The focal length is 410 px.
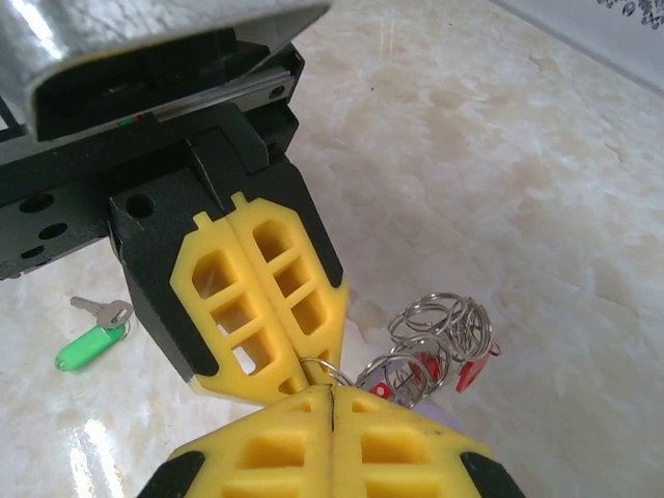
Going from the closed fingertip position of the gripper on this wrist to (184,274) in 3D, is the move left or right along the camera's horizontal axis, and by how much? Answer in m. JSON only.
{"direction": "left", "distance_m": 0.036}

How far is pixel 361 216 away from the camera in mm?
362

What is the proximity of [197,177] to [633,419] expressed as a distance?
1.013ft

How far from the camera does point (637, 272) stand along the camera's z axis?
1.067ft

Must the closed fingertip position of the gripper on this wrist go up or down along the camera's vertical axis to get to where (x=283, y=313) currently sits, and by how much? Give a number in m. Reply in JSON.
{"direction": "up", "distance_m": 0.019}

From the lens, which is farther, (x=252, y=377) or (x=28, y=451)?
(x=28, y=451)

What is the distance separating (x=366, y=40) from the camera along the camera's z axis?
0.52 metres

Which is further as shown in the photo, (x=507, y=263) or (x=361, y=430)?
(x=507, y=263)

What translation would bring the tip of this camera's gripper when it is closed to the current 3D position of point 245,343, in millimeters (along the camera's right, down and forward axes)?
(-25, -10, 19)

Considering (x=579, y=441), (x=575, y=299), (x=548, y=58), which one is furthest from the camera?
(x=548, y=58)

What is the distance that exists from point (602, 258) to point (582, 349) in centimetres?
8.7

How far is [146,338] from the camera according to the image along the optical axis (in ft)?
0.99

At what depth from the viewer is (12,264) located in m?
0.10

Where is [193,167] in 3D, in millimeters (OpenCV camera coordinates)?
(-37, -23, 108)

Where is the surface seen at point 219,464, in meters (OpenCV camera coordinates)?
(-0.017, 0.032, 0.061)

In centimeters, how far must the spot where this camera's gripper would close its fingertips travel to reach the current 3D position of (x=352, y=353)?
20.4

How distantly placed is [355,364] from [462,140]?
258 millimetres

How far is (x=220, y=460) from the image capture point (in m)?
0.06

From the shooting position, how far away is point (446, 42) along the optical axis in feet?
1.69

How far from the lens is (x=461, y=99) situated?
0.45m

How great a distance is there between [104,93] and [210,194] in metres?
0.04

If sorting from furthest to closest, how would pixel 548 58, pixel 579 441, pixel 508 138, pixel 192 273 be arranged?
pixel 548 58, pixel 508 138, pixel 579 441, pixel 192 273

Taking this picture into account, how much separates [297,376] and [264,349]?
12mm

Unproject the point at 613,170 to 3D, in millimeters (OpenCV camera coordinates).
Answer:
(269, -79, 387)

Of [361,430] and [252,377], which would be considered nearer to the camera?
[361,430]

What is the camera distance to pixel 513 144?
41.0 centimetres

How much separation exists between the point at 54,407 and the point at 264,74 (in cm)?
27.8
